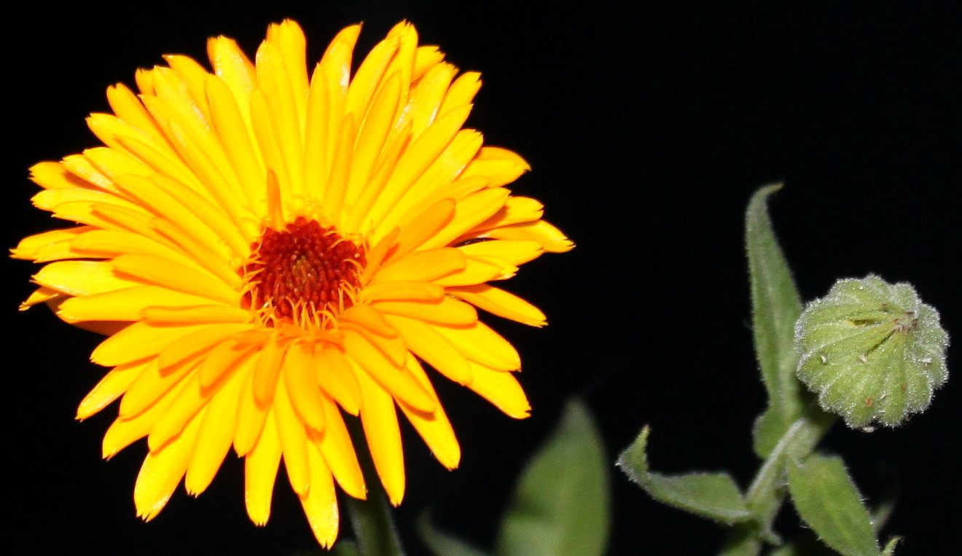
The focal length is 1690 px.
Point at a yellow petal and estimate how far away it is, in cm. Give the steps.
Position in the image: (124, 303)
Edges: (57, 312), (209, 299)
Size in pixels = √((209 − 57)² + (312 − 299)²) = 153 px
Actual size ≈ 1.7 cm
Distance = focal length × actual size ÷ size in pixels = 1690 × 1.7 ÷ 153 = 18.8 cm
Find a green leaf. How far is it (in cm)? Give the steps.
Position in the image: (772, 322)
Edges: (762, 188), (769, 451)
Size in pixels = √((769 − 762)² + (451 − 188)²) = 263 px
Actual size ≈ 3.2 cm
Distance = focal length × actual size ÷ size in pixels = 1690 × 3.2 ÷ 263 = 20.6 cm
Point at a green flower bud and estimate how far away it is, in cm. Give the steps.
Position in the image: (871, 351)
Edges: (806, 305), (931, 393)
Size in pixels = √((931 − 806)² + (393 − 305)²) = 153 px
Actual size ≈ 1.7 cm
Distance = focal length × actual size ÷ size in pixels = 1690 × 1.7 ÷ 153 = 18.8 cm
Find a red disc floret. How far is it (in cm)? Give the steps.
Position in the image: (301, 272)
Edges: (245, 288), (364, 255)
Size in pixels = √((364 − 245)² + (288 − 255)²) = 123 px
Actual size ≈ 1.5 cm
Distance = focal length × actual size ÷ size in pixels = 1690 × 1.5 ÷ 123 = 20.6 cm
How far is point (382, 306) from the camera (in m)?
0.19
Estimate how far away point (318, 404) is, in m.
0.18
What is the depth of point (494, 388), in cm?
18.5
